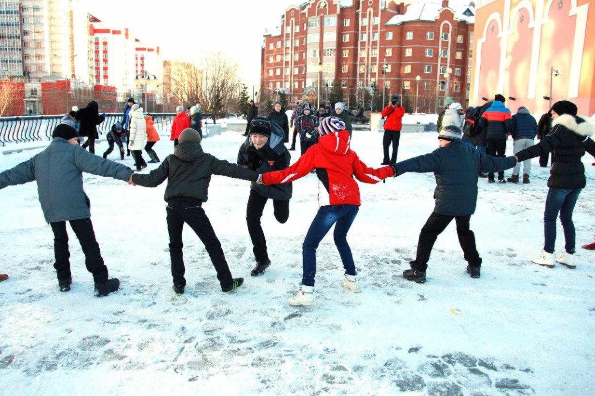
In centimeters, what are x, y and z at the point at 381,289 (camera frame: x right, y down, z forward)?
(73, 79, 400)

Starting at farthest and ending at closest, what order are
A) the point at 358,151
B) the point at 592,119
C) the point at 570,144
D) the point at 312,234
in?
the point at 592,119, the point at 358,151, the point at 570,144, the point at 312,234

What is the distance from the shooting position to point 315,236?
3.62 metres

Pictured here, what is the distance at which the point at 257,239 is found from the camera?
431cm

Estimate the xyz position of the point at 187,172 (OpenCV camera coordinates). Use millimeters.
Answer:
(-863, -202, 3617)

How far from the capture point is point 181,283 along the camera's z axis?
381 cm

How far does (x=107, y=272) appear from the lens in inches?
151

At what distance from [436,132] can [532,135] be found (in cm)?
1909

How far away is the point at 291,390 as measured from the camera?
2549mm

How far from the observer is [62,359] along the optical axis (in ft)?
9.36

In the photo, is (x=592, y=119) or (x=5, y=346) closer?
(x=5, y=346)

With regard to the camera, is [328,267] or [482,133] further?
[482,133]

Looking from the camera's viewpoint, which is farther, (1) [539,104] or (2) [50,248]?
(1) [539,104]

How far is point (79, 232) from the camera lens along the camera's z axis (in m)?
3.74

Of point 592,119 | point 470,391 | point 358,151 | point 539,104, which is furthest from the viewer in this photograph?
point 539,104

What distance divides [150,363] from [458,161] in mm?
2896

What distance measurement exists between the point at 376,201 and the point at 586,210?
3203mm

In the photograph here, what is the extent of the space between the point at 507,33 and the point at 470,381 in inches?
1331

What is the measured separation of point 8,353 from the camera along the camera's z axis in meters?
2.91

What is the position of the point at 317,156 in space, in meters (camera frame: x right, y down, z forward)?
(0.16, -0.32, 3.59)

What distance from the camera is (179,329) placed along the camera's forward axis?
3.24 m

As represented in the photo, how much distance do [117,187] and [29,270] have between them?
4692 millimetres

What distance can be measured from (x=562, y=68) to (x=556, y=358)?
27.9 metres
